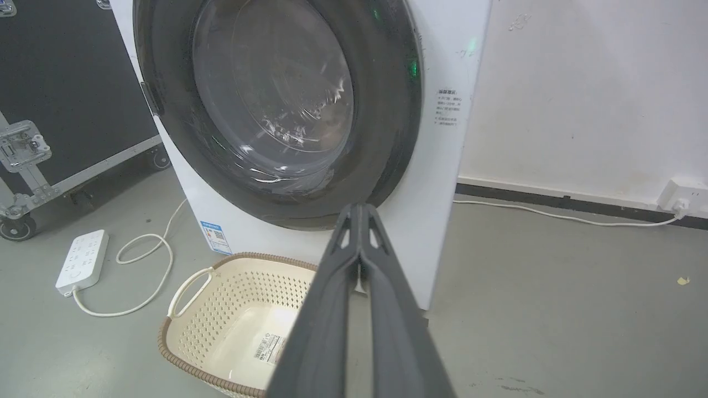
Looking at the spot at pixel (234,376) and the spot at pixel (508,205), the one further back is the spot at pixel (508,205).
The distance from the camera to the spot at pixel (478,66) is 32cm.
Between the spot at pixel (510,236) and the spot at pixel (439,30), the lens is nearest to the spot at pixel (439,30).
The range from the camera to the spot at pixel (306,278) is 58cm.
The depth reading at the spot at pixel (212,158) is 52cm.
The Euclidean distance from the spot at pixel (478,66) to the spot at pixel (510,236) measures 67cm.
